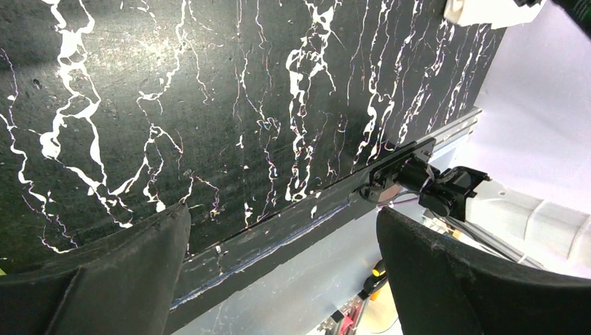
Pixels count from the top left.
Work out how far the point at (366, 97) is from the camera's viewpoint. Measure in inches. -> 16.9 inches
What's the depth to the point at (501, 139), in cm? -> 73.9 centimeters
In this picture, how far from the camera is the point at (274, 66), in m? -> 0.304 meters
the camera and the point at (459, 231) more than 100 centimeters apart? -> no
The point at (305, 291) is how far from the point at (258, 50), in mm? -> 511 millimeters
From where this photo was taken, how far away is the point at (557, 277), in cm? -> 6.2 centimeters
